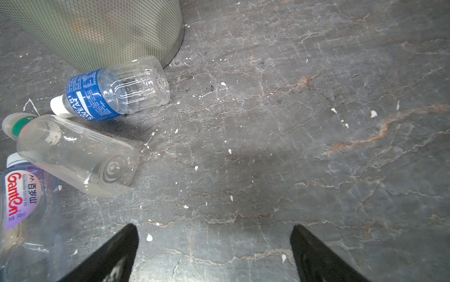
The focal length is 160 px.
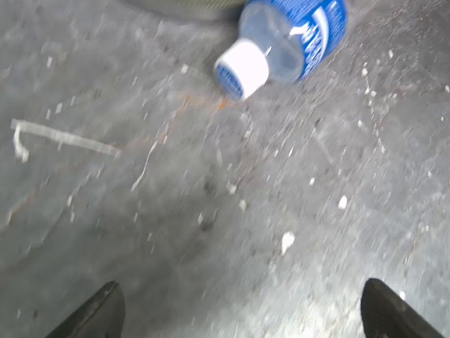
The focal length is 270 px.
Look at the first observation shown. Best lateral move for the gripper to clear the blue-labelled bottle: right.
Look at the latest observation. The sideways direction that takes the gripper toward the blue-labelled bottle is right.
